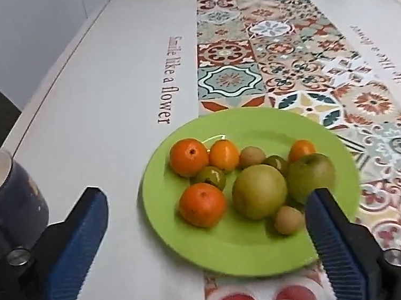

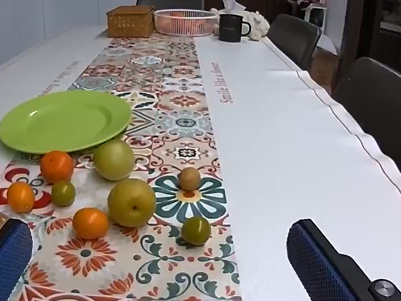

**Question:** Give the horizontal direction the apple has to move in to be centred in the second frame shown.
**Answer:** right

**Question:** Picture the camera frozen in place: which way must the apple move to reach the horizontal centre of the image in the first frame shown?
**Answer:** left

